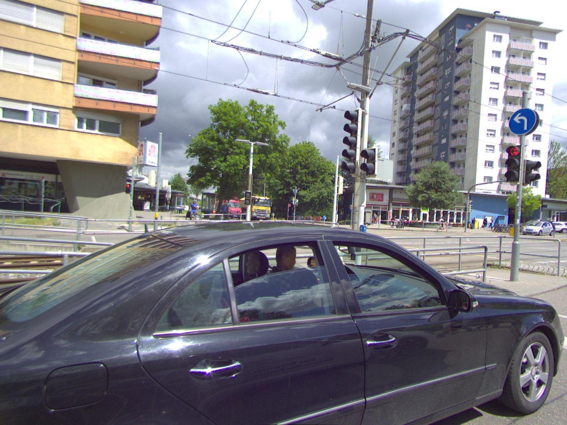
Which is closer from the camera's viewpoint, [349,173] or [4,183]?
[349,173]

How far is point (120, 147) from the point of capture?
77.3 feet

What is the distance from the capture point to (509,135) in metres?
7.89

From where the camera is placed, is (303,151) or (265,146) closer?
(265,146)

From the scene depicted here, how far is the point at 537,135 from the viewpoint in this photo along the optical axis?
63613 mm

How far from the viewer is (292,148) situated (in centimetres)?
6485

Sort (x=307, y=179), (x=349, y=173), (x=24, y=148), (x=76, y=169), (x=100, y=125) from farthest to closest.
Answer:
1. (x=307, y=179)
2. (x=100, y=125)
3. (x=76, y=169)
4. (x=24, y=148)
5. (x=349, y=173)

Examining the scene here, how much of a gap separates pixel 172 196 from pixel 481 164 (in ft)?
178

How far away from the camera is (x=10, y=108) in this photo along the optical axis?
21553mm

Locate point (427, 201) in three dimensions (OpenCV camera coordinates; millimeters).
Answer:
(20496, -1485, 48602)

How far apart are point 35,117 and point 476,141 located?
213 ft

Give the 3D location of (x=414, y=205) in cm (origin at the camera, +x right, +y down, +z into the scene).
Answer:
(2227, -120, 5795)

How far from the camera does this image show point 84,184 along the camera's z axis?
941 inches

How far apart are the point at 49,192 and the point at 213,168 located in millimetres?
11685

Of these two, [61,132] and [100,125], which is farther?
[100,125]

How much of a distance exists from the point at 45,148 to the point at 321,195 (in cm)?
4285

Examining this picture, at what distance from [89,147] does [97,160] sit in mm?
1469

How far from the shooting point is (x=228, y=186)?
31487 millimetres

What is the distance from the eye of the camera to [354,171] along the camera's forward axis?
7515mm

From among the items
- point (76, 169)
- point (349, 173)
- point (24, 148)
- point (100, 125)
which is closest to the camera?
point (349, 173)

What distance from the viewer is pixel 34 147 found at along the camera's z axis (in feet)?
71.1

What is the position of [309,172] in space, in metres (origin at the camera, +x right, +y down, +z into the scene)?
(4.80, -7.04, 63.30)

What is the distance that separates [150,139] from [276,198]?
145 feet
